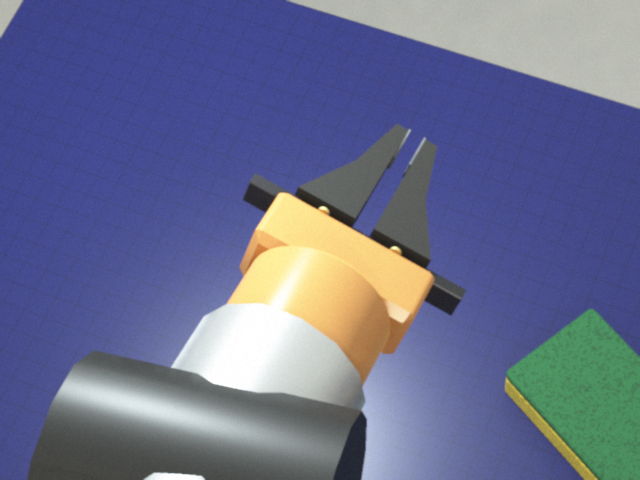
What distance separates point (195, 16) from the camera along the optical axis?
1033mm

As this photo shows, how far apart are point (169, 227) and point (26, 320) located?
10.1 centimetres

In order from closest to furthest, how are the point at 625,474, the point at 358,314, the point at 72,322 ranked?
the point at 358,314
the point at 625,474
the point at 72,322

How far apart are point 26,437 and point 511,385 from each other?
0.273 m

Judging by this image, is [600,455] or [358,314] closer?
[358,314]

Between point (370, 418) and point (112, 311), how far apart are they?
0.165 m

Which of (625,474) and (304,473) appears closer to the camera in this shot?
(304,473)

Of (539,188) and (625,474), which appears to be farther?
(539,188)

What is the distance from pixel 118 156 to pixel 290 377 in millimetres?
430

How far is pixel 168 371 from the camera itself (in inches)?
22.91

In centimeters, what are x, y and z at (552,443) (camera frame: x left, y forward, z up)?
(-12.8, 88.0, -11.2)

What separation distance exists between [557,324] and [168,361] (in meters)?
0.224

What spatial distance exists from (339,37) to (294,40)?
2.9 cm

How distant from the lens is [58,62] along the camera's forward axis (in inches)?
40.25

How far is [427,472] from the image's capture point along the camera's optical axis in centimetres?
87.9

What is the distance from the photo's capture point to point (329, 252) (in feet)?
2.127

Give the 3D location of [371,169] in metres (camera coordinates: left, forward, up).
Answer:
(-0.022, 0.692, 0.030)

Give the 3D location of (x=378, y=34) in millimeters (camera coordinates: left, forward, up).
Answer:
(-37, 1018, 130)

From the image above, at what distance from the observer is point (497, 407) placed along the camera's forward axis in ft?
2.936

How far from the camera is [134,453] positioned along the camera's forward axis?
545 mm

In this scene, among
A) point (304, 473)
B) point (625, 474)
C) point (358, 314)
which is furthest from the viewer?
point (625, 474)

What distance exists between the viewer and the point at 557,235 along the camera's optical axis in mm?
943

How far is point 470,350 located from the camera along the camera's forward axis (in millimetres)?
912
